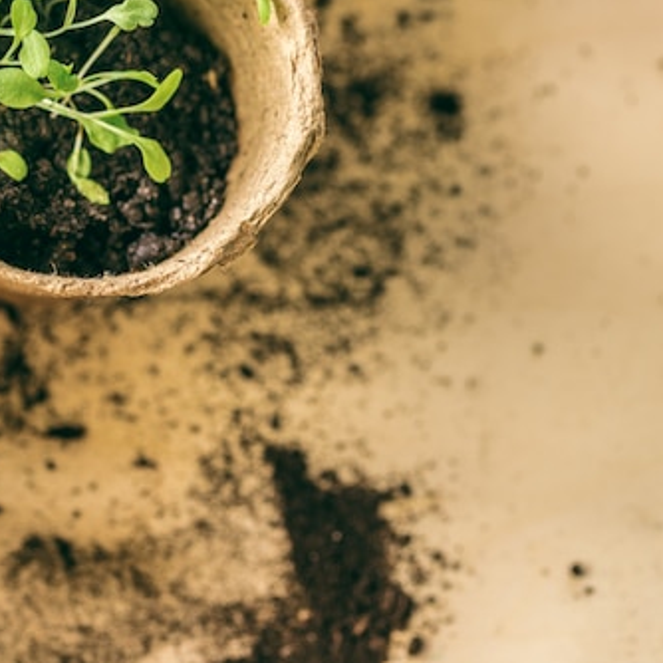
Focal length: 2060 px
| the biodegradable seedling pot at pixel 253,88 depth (from camera) (centimeters) | 37.8 |
| 3D distance between the round pot rim at pixel 223,225 and the biodegradable seedling pot at pixel 253,88 (centimeters) | 3.3 |
| the round pot rim at pixel 223,225 observed depth (centimeters) | 35.8 |
